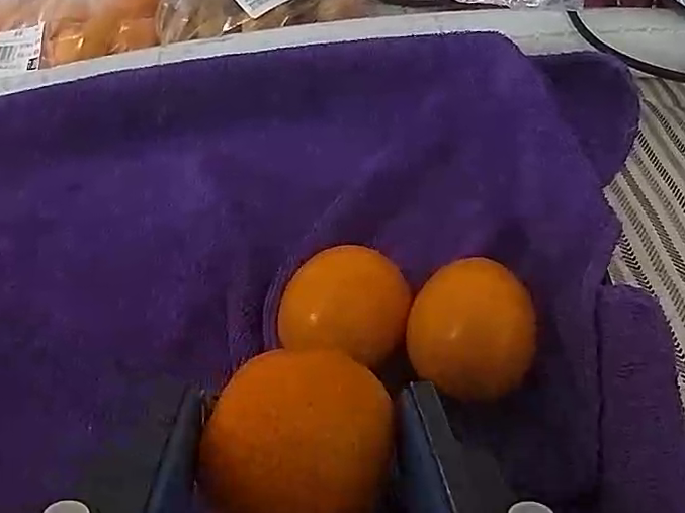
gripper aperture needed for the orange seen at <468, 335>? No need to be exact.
3 centimetres.
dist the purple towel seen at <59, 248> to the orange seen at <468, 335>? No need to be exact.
15 centimetres.
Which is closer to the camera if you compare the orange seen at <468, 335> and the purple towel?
The orange.
